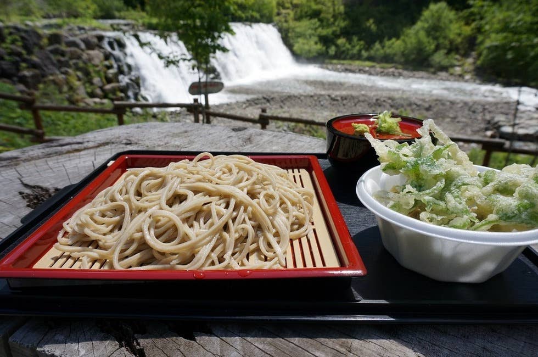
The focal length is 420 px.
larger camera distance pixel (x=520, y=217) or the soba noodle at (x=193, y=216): The soba noodle at (x=193, y=216)
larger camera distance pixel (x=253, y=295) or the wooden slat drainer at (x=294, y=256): The wooden slat drainer at (x=294, y=256)
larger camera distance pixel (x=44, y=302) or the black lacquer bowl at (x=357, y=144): The black lacquer bowl at (x=357, y=144)
